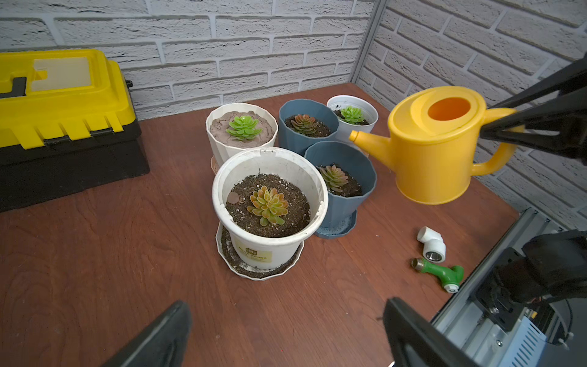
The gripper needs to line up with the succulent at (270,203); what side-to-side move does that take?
Should be 2.8 cm to the left.

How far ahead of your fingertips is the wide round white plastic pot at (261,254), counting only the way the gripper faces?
16.5 cm in the pointing direction.

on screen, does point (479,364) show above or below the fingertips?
In the image, point (479,364) is below the fingertips.

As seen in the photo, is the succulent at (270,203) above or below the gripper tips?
In the photo, the succulent at (270,203) is above the gripper tips.

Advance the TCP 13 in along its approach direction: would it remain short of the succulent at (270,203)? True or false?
False

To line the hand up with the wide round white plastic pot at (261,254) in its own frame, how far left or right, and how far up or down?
Shift 3.9 cm to the left and 12.6 cm down.

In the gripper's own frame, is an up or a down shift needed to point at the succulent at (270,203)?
In the gripper frame, the vertical direction toward the succulent at (270,203) is down.

